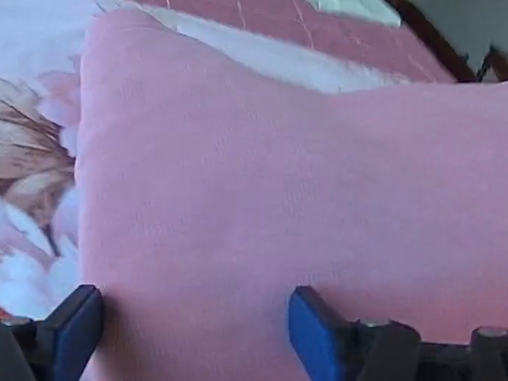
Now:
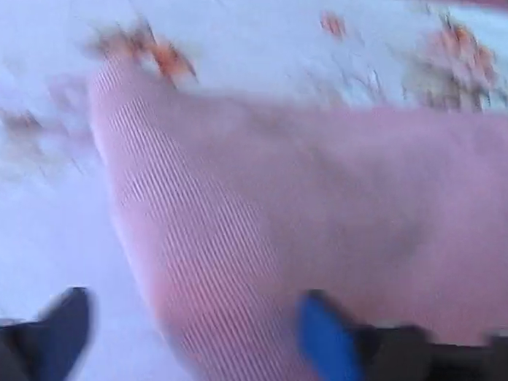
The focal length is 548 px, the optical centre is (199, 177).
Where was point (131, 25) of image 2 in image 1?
out of view
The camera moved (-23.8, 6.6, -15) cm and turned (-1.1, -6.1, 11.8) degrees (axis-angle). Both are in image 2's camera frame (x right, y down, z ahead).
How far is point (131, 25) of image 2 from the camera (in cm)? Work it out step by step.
In image 1: out of view, so can't triangulate
Estimated depth ≈ 36.9 cm
